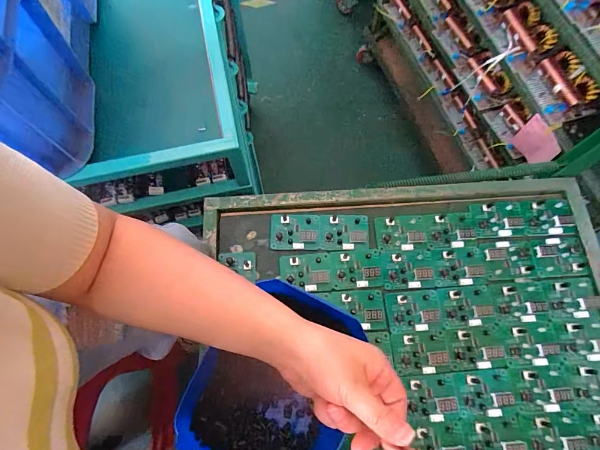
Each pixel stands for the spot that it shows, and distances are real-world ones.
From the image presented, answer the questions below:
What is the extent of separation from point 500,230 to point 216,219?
407 mm

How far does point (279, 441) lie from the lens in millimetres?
384

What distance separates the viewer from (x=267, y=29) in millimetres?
1401

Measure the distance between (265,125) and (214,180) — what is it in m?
0.805

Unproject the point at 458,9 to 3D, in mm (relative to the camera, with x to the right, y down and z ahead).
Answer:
(367, -498, 822)

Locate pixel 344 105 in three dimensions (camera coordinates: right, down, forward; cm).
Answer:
(16.1, -43.6, 128.3)

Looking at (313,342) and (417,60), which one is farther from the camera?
(417,60)

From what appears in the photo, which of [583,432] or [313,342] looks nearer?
[313,342]

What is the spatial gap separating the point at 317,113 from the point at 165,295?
113.8 centimetres

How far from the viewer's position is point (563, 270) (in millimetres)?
477

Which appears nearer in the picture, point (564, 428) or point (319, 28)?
point (564, 428)

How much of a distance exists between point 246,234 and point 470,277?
0.317 meters

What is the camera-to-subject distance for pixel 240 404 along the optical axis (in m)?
0.389

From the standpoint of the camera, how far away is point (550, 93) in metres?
0.642

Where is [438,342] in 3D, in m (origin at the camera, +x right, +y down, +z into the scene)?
(0.178, 0.151, 0.448)

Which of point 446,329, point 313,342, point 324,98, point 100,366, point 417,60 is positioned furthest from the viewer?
point 324,98

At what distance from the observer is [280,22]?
1399mm

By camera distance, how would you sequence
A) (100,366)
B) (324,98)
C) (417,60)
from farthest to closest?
(324,98) > (417,60) > (100,366)

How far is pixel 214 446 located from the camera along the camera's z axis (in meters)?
0.365

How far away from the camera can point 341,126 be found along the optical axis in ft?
4.271

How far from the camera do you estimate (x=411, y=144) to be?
4.076 ft

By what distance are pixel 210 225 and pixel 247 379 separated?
0.715 feet

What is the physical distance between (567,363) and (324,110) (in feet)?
3.571
